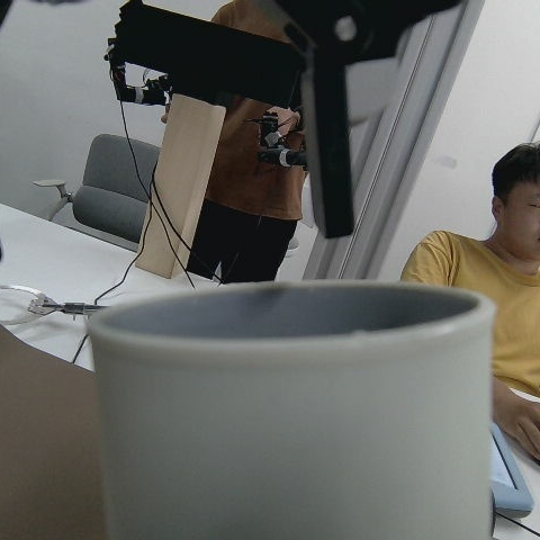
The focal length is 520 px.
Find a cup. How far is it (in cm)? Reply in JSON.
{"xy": [298, 410], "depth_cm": 9.9}
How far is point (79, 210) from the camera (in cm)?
230.6
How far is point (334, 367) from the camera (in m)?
0.099
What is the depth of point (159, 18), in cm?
106.3
